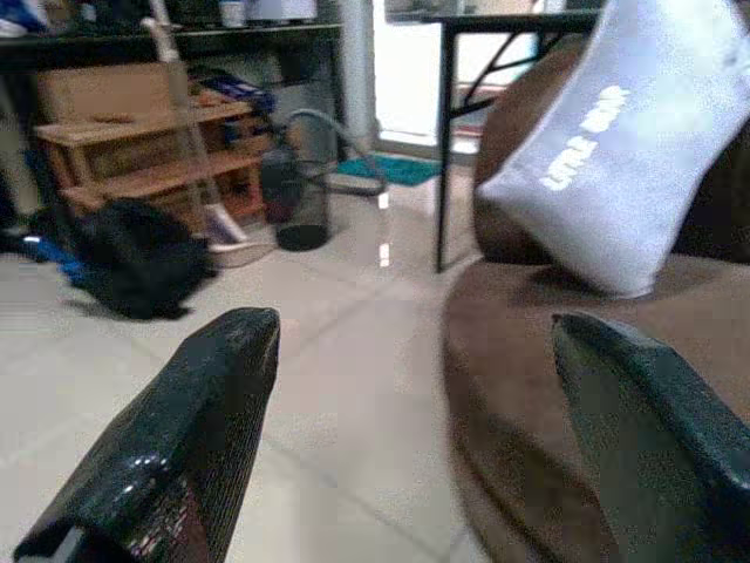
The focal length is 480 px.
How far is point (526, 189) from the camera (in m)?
0.504
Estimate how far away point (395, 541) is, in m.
0.739
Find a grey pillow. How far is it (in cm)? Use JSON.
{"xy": [602, 181], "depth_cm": 50.1}
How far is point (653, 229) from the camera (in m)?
0.523
